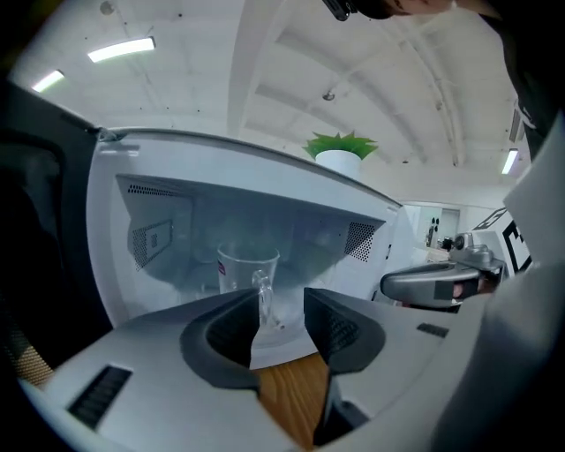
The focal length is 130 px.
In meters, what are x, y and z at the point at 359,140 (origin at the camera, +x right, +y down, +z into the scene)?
(0.172, -0.188, 0.242)

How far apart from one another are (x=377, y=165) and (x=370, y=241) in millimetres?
7092

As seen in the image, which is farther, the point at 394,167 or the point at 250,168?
the point at 394,167

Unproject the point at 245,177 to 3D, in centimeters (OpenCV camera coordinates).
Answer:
(-2.5, -3.3, 8.7)

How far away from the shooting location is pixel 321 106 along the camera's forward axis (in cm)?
281.0

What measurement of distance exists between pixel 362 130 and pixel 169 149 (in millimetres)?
5255

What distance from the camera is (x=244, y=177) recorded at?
0.283ft

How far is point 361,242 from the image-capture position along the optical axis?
0.198 metres

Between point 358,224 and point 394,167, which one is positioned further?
point 394,167

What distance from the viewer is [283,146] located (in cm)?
488.0

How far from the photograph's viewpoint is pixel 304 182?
0.335ft

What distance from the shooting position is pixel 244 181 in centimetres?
8.7

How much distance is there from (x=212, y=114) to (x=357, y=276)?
5.334m

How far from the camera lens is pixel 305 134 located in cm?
423.3

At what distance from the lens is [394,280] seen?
0.361 feet

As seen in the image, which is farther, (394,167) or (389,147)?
(394,167)

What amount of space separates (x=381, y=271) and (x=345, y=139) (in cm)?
26.9
